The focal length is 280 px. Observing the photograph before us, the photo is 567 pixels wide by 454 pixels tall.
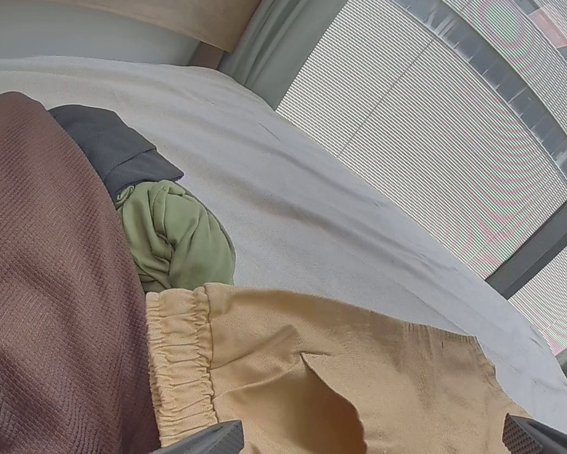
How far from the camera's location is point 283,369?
0.480ft

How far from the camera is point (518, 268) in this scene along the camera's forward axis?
104.1 centimetres

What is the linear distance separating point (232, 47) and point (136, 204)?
1.018 m

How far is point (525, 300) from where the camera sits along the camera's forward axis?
1051 millimetres

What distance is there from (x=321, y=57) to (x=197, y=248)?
1.090 metres

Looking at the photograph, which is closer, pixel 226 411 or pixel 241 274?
pixel 226 411

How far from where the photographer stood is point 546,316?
104.2 cm

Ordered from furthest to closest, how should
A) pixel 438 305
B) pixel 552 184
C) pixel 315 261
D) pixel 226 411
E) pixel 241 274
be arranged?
pixel 552 184, pixel 438 305, pixel 315 261, pixel 241 274, pixel 226 411

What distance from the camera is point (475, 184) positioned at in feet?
3.453

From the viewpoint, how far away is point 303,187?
0.548m

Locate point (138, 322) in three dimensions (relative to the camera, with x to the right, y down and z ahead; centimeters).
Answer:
(-9.3, 5.4, 16.6)

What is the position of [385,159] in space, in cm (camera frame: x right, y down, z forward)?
(40.8, -29.4, 111.8)

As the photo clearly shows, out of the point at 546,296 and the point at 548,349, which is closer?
the point at 548,349

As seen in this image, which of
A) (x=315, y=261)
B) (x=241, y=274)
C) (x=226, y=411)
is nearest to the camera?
(x=226, y=411)

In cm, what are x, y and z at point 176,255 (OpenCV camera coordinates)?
(-7.8, 1.8, 20.6)

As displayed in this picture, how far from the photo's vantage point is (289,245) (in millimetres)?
363

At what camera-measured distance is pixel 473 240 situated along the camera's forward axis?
3.729 ft

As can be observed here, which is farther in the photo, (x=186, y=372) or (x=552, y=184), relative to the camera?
(x=552, y=184)

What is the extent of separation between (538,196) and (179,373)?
1520 mm

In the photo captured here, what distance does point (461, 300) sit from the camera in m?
0.588

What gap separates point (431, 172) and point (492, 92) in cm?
43.6

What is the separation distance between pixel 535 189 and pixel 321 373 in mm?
1432

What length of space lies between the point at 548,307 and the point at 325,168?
144.7 centimetres
